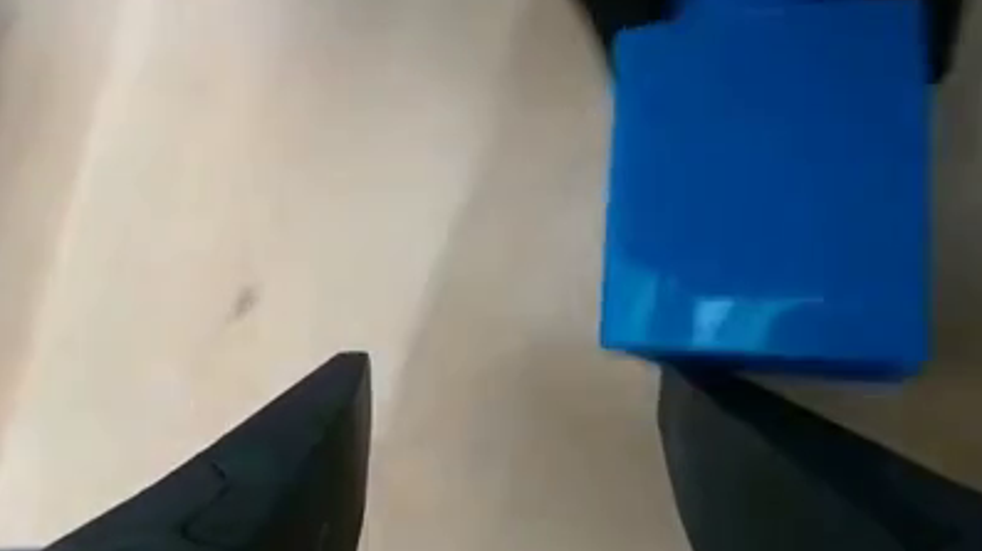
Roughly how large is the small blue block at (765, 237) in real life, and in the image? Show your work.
Physical size ≈ 3.9 cm
Edges: (765, 11), (765, 369)
Size in the image = 369 - 11 = 358 px
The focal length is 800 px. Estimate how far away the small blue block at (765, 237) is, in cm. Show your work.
Depth = focal length * physical size / size in the image = 800 * 3.9 / 358 = 8.7 cm
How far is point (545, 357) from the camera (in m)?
0.127
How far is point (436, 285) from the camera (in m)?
0.136
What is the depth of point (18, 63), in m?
0.190
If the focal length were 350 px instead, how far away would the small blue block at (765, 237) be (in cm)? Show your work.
Depth = focal length * physical size / size in the image = 350 * 3.9 / 358 = 3.8 cm
